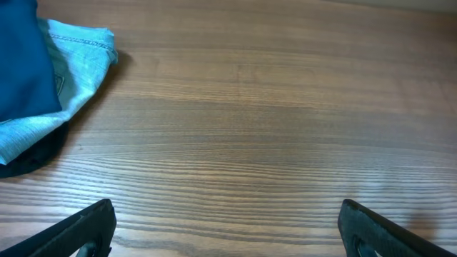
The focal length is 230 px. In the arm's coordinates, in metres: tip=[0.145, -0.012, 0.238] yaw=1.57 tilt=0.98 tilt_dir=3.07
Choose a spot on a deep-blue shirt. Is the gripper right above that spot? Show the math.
Deep-blue shirt: at (21, 65)
Spot straight below the gripper: (205, 246)
Gap right in the image ≈ -0.275 m
Gap up in the image ≈ 0.218 m
Image right, in the arm's axes = (cos(yaw), sin(yaw)) = (cos(1.57), sin(1.57)) = (0.001, 1.000)
Image up, in the arm's axes = (-sin(yaw), cos(yaw)) = (-1.000, 0.001)
Move = gap right · image right + gap up · image up = -0.275 · (0.001, 1.000) + 0.218 · (-1.000, 0.001) = (-0.218, -0.275) m
New position = tip + move = (0.145, -0.012) + (-0.218, -0.275) = (-0.073, -0.287) m
Length of the move = √((-0.218)² + (-0.275)²) = 0.351 m
Lined up (within 0.02 m)? 0.351 ≥ 0.02, so no
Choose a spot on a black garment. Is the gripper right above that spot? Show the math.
Black garment: at (28, 160)
Spot straight below the gripper: (205, 246)
Gap right in the image ≈ -0.257 m
Gap up in the image ≈ 0.102 m
Image right, in the arm's axes = (cos(yaw), sin(yaw)) = (cos(1.57), sin(1.57)) = (0.001, 1.000)
Image up, in the arm's axes = (-sin(yaw), cos(yaw)) = (-1.000, 0.001)
Move = gap right · image right + gap up · image up = -0.257 · (0.001, 1.000) + 0.102 · (-1.000, 0.001) = (-0.102, -0.257) m
New position = tip + move = (0.145, -0.012) + (-0.102, -0.257) = (0.043, -0.269) m
Length of the move = √((-0.102)² + (-0.257)²) = 0.277 m
Lined up (within 0.02 m)? 0.277 ≥ 0.02, so no
